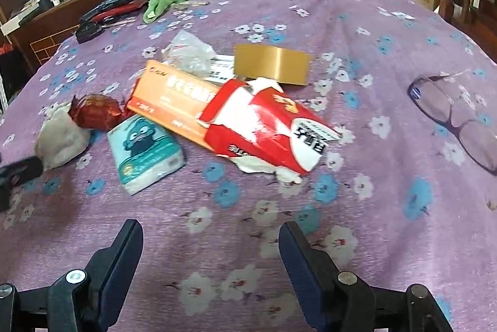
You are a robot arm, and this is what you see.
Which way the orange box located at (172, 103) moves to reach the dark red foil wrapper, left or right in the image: left.
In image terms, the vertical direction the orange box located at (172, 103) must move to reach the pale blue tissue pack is down.
